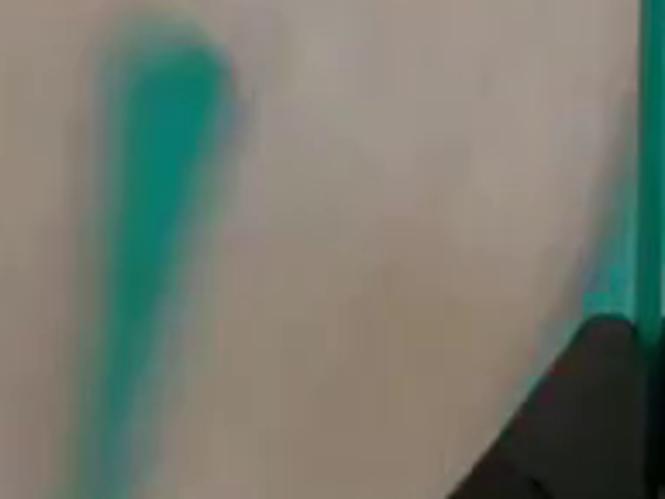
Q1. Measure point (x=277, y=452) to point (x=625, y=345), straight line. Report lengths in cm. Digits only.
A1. 9.6

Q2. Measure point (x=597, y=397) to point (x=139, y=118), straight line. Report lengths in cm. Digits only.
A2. 11.5

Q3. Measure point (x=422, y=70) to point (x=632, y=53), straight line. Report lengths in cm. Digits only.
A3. 3.6

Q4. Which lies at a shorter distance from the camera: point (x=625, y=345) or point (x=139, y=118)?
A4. point (x=625, y=345)

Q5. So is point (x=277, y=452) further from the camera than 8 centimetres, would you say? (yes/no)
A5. Yes

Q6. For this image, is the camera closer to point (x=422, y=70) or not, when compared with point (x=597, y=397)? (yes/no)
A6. No

